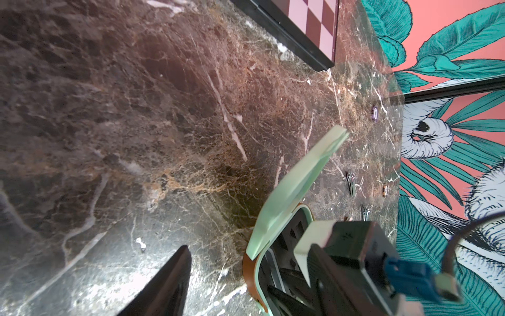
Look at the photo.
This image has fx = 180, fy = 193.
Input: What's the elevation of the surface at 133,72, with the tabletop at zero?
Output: about 0.0 cm
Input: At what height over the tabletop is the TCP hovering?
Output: about 7.0 cm
